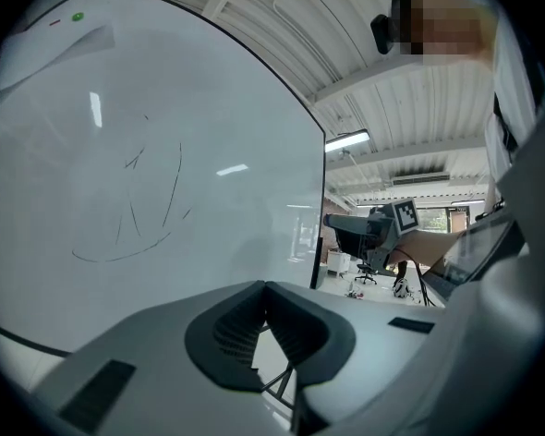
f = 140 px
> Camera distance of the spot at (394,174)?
299.4 centimeters
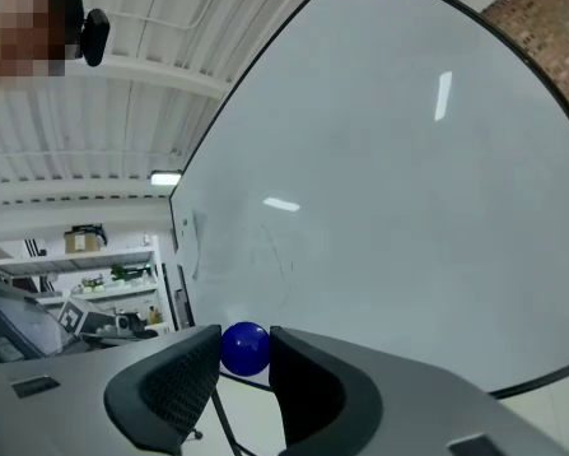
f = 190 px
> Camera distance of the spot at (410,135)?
27.9 centimeters
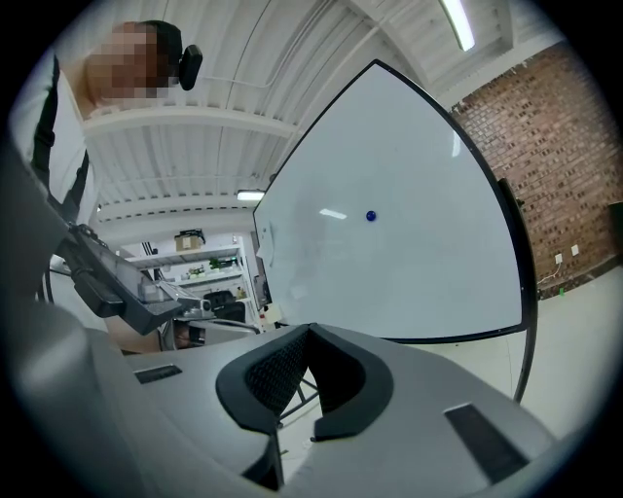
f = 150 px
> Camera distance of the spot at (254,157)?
201.0 centimeters
